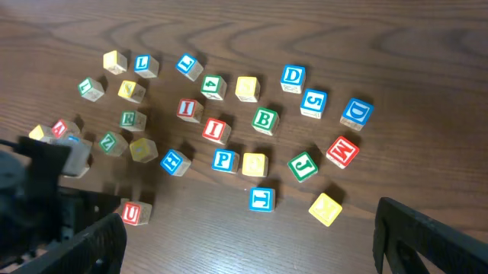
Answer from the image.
- gripper opening for the block at column 358, row 110: 31 millimeters.
- the yellow cube at column 325, row 209 grasp width: 31 millimeters.
- range to the yellow cube at column 325, row 209: 306 millimeters.
- distance between the block at column 358, row 110 and the yellow cube at column 325, row 209: 135 millimeters.
